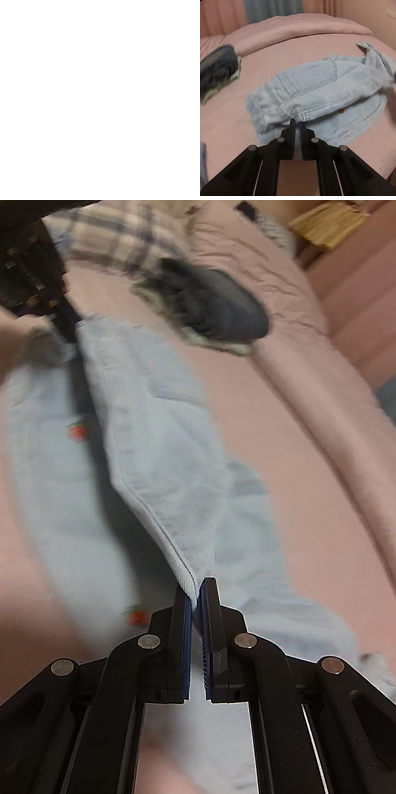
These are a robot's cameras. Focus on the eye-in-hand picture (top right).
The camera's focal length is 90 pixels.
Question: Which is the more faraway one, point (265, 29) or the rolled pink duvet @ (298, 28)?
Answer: point (265, 29)

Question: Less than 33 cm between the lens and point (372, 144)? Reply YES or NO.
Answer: YES

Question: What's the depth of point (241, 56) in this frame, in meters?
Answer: 0.362 m

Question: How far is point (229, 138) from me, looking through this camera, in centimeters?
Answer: 14.9 cm

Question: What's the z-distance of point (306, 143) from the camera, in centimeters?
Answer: 7.6 cm

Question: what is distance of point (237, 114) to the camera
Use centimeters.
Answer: 18.3 cm

